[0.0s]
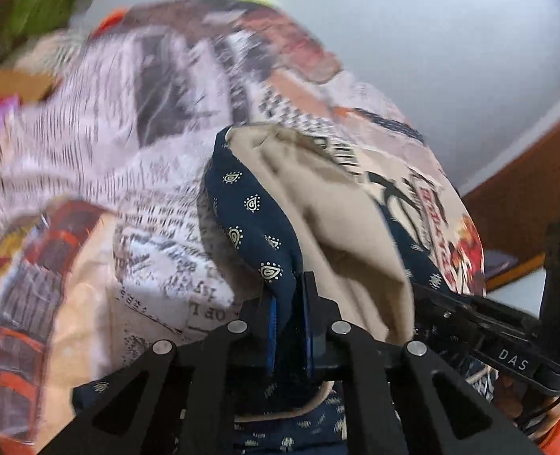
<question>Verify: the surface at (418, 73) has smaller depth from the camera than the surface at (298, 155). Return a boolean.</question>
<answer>false</answer>
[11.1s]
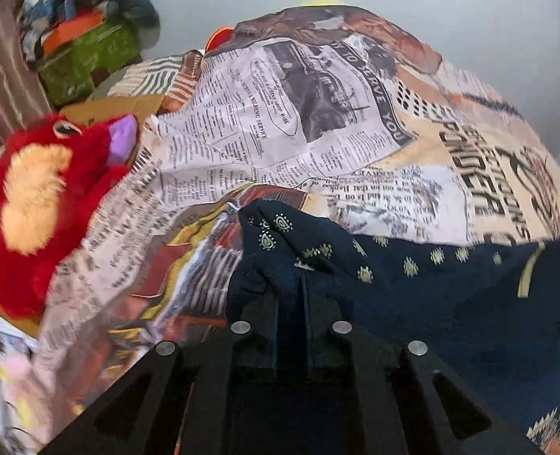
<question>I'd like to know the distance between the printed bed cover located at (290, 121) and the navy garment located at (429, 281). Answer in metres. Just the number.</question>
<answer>0.215</answer>
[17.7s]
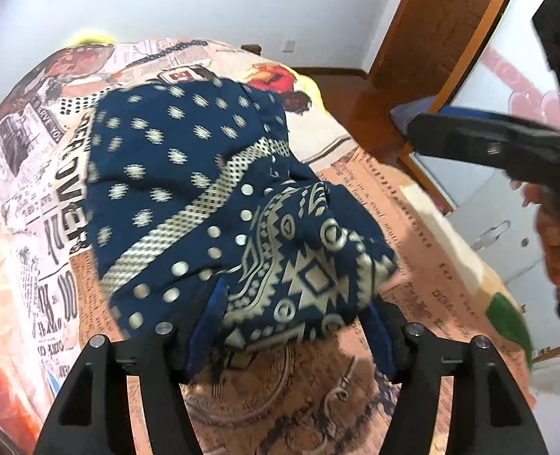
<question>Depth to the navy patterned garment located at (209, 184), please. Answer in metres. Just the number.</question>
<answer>0.154</answer>
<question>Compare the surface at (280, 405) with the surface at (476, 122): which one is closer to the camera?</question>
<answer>surface at (476, 122)</answer>
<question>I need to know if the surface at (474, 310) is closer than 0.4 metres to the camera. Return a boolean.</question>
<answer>true</answer>
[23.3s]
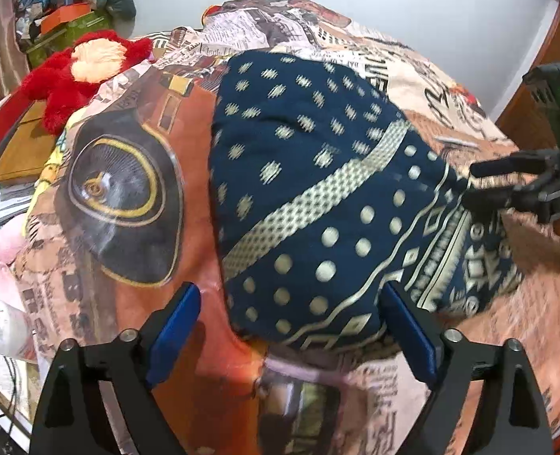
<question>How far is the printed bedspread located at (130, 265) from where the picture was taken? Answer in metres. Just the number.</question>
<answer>0.137</answer>
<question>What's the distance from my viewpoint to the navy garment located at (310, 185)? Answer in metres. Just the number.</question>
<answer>0.117</answer>
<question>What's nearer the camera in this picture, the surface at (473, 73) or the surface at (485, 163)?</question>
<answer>surface at (485, 163)</answer>
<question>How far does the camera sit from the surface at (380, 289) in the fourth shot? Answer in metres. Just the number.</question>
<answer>0.105</answer>
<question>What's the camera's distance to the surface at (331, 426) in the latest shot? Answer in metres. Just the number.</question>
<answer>0.129</answer>
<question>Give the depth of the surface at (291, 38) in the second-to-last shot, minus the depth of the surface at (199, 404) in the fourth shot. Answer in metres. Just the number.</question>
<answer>1.167</answer>
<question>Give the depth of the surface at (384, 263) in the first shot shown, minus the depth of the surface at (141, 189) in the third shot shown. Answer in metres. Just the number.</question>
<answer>0.023</answer>
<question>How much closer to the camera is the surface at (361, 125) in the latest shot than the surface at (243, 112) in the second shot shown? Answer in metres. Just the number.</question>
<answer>0.087</answer>
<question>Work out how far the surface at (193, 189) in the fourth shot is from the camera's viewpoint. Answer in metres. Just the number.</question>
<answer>0.181</answer>
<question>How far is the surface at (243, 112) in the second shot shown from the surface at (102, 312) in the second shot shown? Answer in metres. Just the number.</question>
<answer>0.240</answer>
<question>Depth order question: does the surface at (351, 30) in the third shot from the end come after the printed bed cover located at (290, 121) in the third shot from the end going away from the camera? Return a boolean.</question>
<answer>true</answer>
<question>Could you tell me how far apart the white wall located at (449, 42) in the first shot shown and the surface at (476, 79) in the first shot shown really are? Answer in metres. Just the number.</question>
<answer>0.338</answer>
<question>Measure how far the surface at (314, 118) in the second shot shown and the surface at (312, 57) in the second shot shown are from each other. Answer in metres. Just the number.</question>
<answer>0.112</answer>
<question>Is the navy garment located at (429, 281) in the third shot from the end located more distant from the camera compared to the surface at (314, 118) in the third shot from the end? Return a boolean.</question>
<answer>false</answer>
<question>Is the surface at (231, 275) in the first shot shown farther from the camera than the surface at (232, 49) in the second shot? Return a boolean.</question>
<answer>false</answer>
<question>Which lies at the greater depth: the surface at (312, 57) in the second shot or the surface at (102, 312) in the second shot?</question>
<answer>surface at (312, 57) in the second shot</answer>
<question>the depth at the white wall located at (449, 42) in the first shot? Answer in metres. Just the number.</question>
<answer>0.751</answer>
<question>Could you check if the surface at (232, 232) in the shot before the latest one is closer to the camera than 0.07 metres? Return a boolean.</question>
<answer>false</answer>
